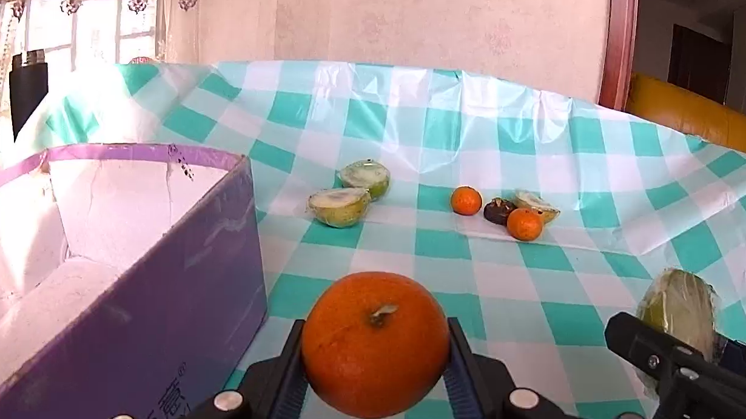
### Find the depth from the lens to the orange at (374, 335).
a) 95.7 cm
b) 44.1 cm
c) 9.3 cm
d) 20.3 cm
c

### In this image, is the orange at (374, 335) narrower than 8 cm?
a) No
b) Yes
b

